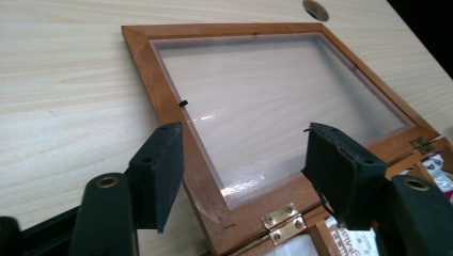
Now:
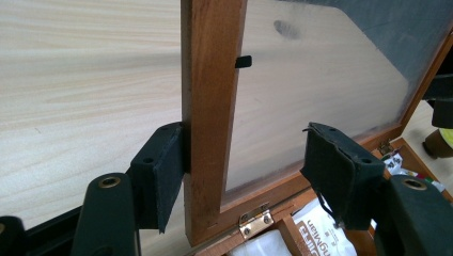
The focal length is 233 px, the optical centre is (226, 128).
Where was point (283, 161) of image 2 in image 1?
hidden
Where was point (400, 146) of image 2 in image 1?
[442, 147]
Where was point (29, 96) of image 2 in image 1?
[43, 75]
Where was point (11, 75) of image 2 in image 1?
[24, 51]
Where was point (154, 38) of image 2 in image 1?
[175, 16]
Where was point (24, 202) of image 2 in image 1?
[39, 190]
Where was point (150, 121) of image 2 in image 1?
hidden
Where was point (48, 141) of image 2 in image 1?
[63, 125]
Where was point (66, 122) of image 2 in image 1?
[82, 105]
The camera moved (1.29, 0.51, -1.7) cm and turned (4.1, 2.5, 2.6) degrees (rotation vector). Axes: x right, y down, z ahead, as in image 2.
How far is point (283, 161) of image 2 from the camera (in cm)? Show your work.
In image 1: hidden, so can't triangulate
Depth ≈ 15.1 cm
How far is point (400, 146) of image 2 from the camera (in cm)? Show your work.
In image 1: (442, 147)
Lens distortion: small
Corrected for the turn = (442, 147) rotated by (-4.1, -2.5, -2.6) degrees = (426, 154)
Parallax in x = 426 - 400 = 26 px
Pixels from centre = 426 - 226 = 200 px
Depth = (focal length × move right - pixels from centre × move ahead) / parallax = (233 × 1.29 - 200 × (-1.7)) / 26 = (300.57 - (-340)) / 26 = 640.57 / 26 = 24.6 cm
